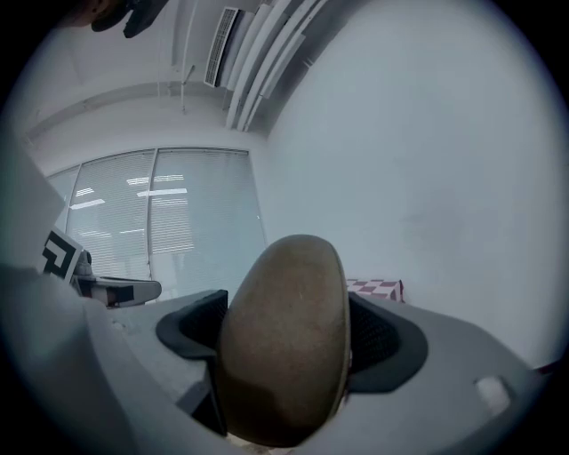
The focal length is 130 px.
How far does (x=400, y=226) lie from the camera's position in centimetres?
53.4

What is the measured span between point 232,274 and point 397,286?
1204 mm

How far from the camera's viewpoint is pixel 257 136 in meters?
1.592

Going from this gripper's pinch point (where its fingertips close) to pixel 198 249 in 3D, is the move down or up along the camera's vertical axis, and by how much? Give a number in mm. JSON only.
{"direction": "down", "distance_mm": 133}

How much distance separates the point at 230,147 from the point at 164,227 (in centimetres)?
109.7

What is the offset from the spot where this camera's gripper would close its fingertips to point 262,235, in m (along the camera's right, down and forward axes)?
(-0.219, 0.029, 1.246)

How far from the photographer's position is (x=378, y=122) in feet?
1.713

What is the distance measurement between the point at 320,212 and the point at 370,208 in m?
0.380

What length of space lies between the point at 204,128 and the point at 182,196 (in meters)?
0.937

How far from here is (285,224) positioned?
1401 mm

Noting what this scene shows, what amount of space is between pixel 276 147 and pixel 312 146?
2.037 ft

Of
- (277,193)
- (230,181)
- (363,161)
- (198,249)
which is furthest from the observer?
(277,193)

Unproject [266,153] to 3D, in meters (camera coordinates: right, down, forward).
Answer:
(-0.241, -0.965, 1.594)

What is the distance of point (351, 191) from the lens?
0.749 m

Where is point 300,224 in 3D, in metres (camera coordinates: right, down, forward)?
(0.137, -0.032, 1.204)

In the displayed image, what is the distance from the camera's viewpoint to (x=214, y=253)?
3.610 ft

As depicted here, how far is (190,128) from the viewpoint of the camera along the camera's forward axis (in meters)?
1.170

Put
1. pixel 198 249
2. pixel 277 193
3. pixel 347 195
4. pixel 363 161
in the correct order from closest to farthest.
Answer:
pixel 363 161 < pixel 347 195 < pixel 198 249 < pixel 277 193

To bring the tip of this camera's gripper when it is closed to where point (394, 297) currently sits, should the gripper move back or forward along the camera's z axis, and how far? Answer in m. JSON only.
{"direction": "forward", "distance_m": 0.361}

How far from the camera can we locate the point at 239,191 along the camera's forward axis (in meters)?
1.333

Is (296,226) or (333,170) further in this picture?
(296,226)

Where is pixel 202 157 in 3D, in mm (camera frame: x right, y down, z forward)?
(-882, -750, 1205)

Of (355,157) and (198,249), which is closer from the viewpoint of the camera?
(355,157)

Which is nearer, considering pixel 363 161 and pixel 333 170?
pixel 363 161

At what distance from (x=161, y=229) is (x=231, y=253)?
2.177 ft

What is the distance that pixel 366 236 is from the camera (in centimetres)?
69.7

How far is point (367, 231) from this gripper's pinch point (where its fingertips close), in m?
0.753
